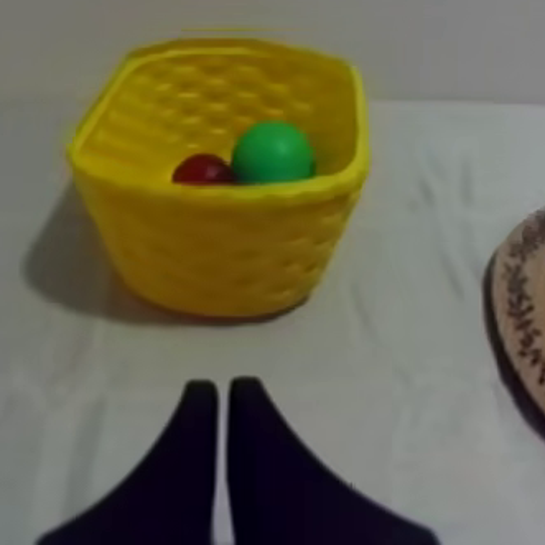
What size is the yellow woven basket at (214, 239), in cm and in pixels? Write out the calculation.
Physical size ≈ 17.9 cm
Edge pixels: (73, 178), (366, 178)
Apparent size = 366 - 73 = 293 px
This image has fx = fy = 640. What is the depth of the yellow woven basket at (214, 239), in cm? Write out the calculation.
Distance from the camera = focal length × physical size / apparent size = 640 × 17.9 / 293 = 39.1 cm
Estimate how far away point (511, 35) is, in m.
0.644
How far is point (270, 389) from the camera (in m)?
0.391
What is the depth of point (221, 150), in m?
0.581
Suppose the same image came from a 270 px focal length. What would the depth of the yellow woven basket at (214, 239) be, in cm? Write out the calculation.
Distance from the camera = focal length × physical size / apparent size = 270 × 17.9 / 293 = 16.5 cm
